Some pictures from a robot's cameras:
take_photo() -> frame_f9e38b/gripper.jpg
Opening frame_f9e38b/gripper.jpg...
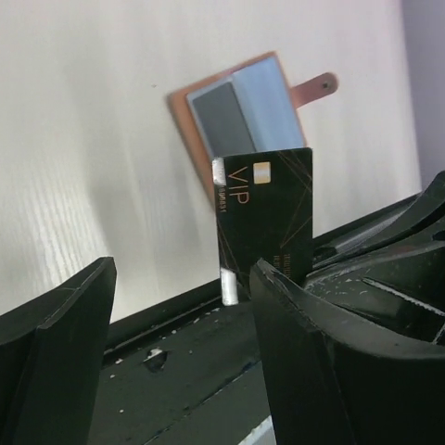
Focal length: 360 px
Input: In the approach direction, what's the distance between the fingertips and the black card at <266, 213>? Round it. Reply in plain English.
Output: Ignoring sideways offset, the black card at <266, 213> is ahead of the fingertips along the tool axis by 0.05 metres.
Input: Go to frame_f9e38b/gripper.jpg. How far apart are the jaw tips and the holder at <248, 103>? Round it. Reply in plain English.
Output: The distance from the fingertips to the holder at <248, 103> is 0.22 metres.
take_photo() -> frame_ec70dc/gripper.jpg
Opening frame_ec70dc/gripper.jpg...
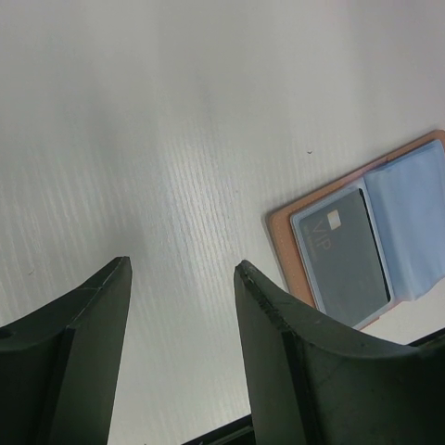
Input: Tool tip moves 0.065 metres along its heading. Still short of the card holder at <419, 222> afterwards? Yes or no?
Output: Yes.
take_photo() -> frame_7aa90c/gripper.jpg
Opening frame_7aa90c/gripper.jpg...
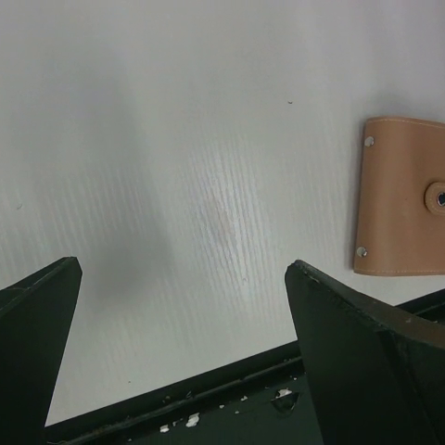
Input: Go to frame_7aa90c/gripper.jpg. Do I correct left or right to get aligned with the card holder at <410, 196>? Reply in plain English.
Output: Measured against the claw, the card holder at <410, 196> lies right.
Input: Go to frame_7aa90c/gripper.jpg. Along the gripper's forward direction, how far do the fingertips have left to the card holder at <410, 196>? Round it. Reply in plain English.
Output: The card holder at <410, 196> lies ahead of the gripper tips, along the gripper axis, by 0.09 metres.
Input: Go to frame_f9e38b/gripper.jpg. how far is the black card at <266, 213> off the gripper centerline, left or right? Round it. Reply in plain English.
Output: Laterally, the black card at <266, 213> lies away from the gripper tips by 0.05 metres to the right.
